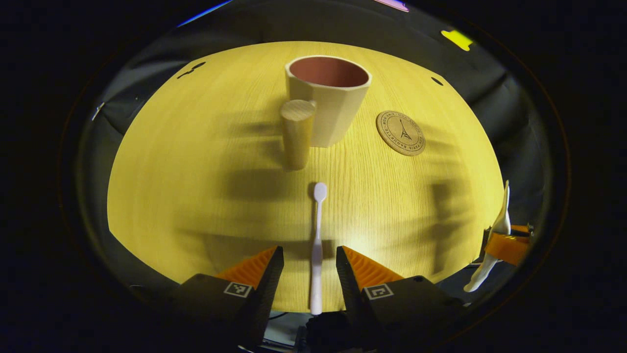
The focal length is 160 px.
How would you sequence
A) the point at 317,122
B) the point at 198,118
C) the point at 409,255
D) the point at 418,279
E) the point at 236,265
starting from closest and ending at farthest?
the point at 418,279
the point at 236,265
the point at 317,122
the point at 409,255
the point at 198,118

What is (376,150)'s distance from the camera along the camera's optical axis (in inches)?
7.62

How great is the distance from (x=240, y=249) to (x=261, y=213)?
54 millimetres

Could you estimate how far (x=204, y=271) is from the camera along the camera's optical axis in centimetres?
12.5

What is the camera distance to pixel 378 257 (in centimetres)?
15.1

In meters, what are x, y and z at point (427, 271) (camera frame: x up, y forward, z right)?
(-0.156, 0.147, 0.171)

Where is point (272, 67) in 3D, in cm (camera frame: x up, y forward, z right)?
(26.5, 23.8, -8.7)

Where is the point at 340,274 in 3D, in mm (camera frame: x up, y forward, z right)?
(-91, 109, 22)

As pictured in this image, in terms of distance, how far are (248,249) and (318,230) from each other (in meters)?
0.079

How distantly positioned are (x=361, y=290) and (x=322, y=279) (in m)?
0.090

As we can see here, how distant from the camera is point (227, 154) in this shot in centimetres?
17.3

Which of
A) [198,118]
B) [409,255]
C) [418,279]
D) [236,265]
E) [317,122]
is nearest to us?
[418,279]

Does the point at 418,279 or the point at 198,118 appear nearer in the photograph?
the point at 418,279

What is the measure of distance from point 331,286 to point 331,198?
4.63 inches

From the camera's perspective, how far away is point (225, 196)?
15.7cm

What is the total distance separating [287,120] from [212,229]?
0.516 feet

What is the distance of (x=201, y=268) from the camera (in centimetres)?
12.6

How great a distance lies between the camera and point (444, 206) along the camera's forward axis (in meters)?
0.178

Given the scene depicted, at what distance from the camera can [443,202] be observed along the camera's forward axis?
180 mm

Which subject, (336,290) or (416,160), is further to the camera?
(416,160)

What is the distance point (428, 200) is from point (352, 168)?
0.422 ft

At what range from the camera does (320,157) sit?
7.19 inches

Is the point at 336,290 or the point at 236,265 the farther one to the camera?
the point at 336,290
